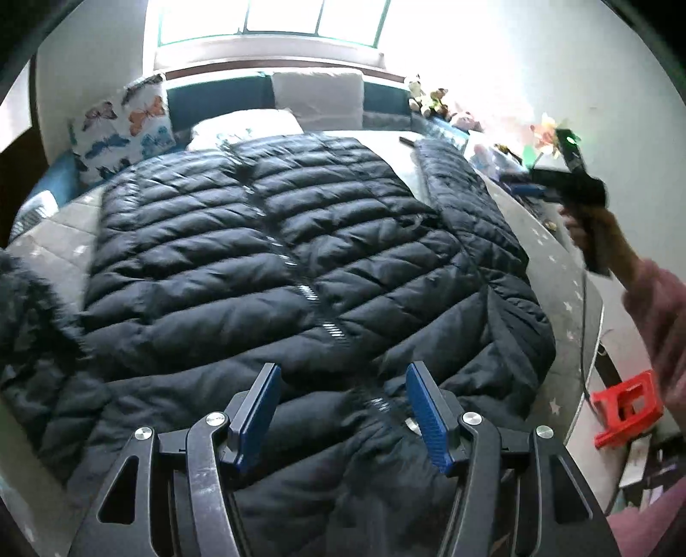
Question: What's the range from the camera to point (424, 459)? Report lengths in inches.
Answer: That's 5.8 inches.

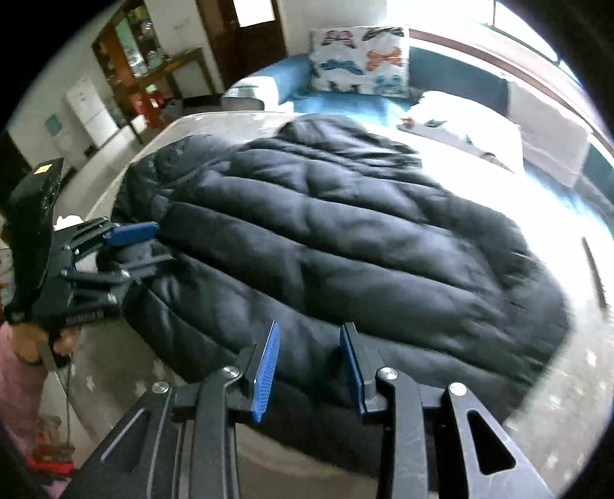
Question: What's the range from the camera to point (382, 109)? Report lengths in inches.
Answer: That's 37.6 inches.

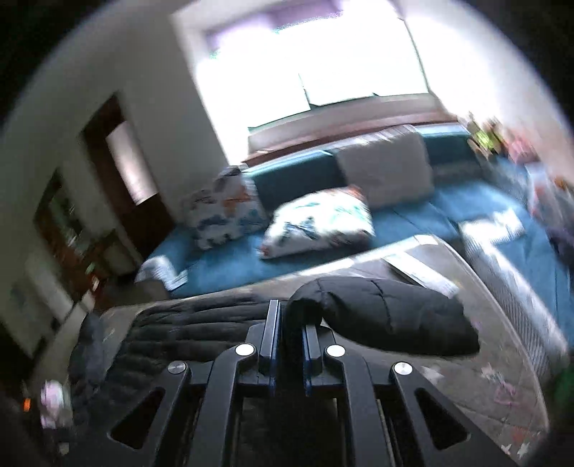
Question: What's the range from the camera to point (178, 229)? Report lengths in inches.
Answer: That's 66.4 inches.

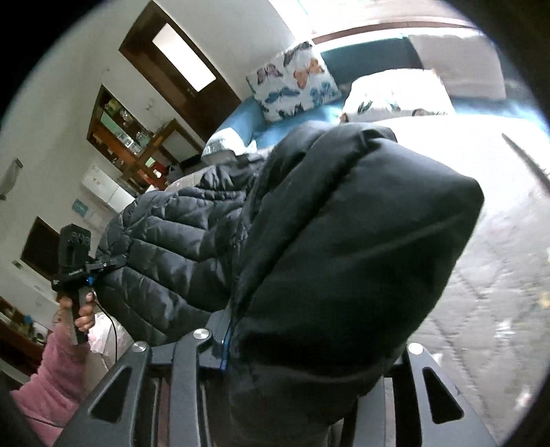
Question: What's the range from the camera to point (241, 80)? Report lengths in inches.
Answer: That's 59.6 inches.

